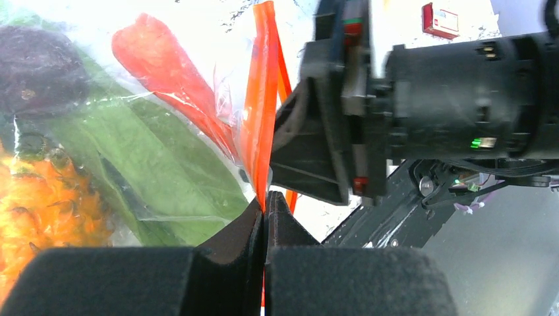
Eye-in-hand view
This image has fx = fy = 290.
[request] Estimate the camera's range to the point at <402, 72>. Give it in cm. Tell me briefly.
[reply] The point at <402, 72> is at a depth of 12.7 centimeters.
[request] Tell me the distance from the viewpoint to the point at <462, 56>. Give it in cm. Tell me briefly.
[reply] The point at <462, 56> has a depth from the camera of 12.3 centimeters.
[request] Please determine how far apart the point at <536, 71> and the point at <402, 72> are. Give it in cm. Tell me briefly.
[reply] Straight-line distance, the point at <536, 71> to the point at <402, 72>: 5.1 centimeters.
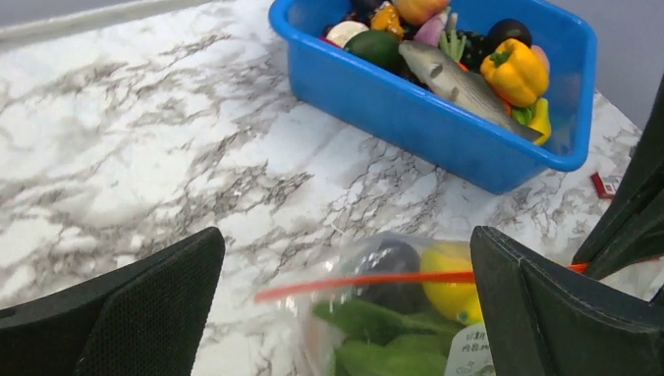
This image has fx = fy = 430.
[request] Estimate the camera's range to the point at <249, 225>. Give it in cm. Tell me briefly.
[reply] The point at <249, 225> is at a depth of 47.6 centimeters.
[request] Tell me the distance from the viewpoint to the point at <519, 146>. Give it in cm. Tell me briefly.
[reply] The point at <519, 146> has a depth from the camera of 44.0 centimeters.
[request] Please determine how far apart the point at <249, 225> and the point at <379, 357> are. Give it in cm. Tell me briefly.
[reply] Straight-line distance, the point at <249, 225> to the point at <379, 357>: 23.8 centimeters.
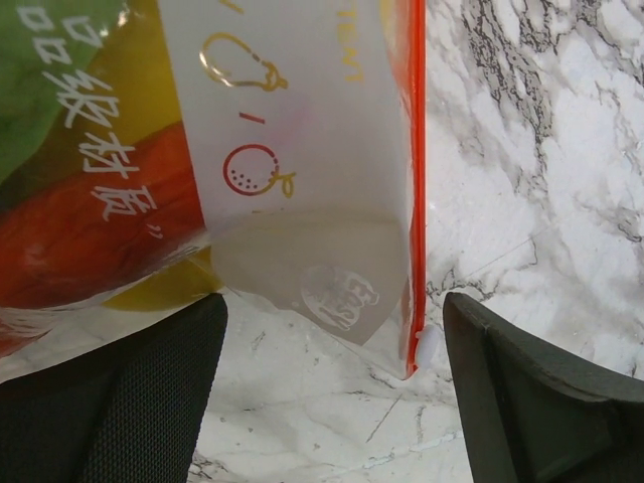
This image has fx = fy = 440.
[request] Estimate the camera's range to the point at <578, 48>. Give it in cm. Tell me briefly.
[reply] The point at <578, 48> is at a depth of 17.9 centimeters.
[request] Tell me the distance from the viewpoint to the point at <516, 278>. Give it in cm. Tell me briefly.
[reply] The point at <516, 278> has a depth from the camera of 21.2 centimeters.
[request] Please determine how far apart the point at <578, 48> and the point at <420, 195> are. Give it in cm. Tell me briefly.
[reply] Straight-line distance, the point at <578, 48> to the point at <420, 195>: 9.3 centimeters.
